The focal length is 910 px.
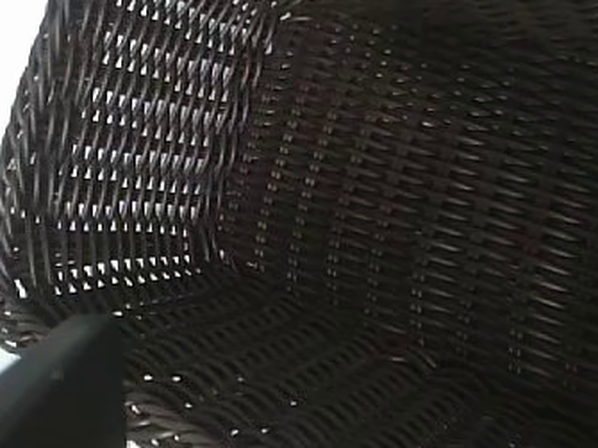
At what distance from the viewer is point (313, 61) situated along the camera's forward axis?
1.312 ft

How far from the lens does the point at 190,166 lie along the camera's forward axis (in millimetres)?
406

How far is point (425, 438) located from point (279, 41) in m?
0.198

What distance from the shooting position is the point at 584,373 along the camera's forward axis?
1.001 feet

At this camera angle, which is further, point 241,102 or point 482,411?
point 241,102

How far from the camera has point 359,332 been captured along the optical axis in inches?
14.05

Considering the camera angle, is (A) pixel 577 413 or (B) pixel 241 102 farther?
(B) pixel 241 102

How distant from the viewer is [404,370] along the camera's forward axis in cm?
33.6

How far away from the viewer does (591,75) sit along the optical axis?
32.3 centimetres

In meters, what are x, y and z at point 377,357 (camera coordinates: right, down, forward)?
(0.029, 0.049, 0.343)

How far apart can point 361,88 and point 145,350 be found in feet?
0.449

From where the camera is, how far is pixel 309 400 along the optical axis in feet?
1.021

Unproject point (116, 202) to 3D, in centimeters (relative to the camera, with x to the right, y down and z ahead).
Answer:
(-7.5, -0.9, 38.8)

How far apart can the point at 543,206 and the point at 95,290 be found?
0.177m

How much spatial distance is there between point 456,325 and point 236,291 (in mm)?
98

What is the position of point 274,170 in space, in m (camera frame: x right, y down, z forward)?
(-0.011, -0.023, 0.400)

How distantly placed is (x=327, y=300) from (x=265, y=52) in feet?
0.397

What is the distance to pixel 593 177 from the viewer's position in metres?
0.315

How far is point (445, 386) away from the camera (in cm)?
32.7

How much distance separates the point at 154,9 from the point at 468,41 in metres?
0.130
